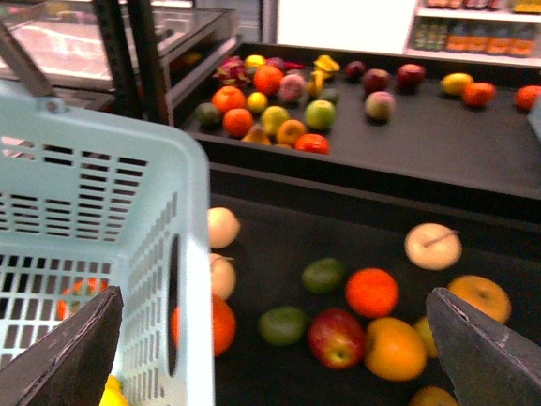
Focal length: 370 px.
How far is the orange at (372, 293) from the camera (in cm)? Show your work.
True size ≈ 8.1 cm
Opposite edges: (345, 293), (398, 293)
Size in the image = 398 − 345 = 53 px
Depth = focal length × true size / size in the image = 370 × 8.1 / 53 = 56.5 cm
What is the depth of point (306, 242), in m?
0.734
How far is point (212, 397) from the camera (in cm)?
23.4
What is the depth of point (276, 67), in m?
1.210
